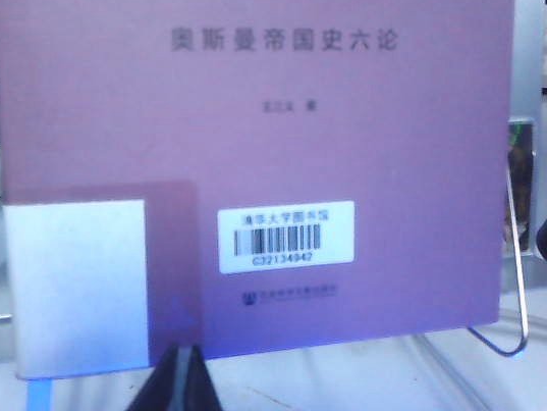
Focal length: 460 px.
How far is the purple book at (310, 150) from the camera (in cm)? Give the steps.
Real span ~ 14.8 cm
Edge pixels: (2, 150), (505, 150)
Span in the image = 505 - 2 = 503 px
Distance = focal length * real span / span in the image = 460 * 14.8 / 503 = 13.5 cm
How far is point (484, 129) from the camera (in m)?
0.14
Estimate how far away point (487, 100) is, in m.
0.14
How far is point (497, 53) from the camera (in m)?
0.14
